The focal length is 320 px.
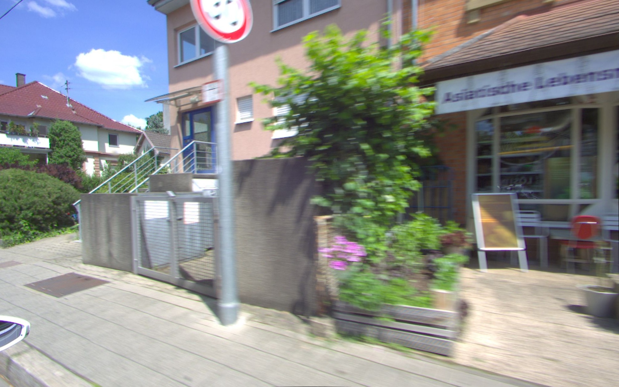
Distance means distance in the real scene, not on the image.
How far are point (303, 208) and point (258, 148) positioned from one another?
6.14m

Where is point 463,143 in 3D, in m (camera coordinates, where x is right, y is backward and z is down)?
(3.03, -6.24, -1.07)

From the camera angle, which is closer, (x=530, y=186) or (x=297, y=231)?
(x=297, y=231)

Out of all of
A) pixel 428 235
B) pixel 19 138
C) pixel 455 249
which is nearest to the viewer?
pixel 455 249

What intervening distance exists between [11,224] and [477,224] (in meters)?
11.3

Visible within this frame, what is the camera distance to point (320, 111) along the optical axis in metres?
3.38

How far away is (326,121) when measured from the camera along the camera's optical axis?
3.29 meters

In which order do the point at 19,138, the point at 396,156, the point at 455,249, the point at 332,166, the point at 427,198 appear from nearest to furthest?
the point at 332,166
the point at 455,249
the point at 396,156
the point at 427,198
the point at 19,138

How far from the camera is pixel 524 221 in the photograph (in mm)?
5566

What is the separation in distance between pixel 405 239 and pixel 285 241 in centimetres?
192

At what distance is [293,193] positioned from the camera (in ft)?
11.0

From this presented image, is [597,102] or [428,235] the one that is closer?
[428,235]

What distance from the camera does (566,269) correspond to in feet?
16.1

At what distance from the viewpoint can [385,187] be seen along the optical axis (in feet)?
13.2

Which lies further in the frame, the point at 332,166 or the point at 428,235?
the point at 428,235

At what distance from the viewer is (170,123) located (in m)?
11.1

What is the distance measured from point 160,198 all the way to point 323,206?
3.51 m

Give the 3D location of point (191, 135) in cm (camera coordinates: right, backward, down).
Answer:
(-409, -1088, -210)

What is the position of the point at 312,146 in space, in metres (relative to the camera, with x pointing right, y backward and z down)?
(0.03, -3.32, -0.53)

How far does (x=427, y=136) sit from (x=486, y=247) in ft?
6.68

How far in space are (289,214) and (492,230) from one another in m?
3.44

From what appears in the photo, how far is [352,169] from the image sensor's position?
11.0 ft

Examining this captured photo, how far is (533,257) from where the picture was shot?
563cm
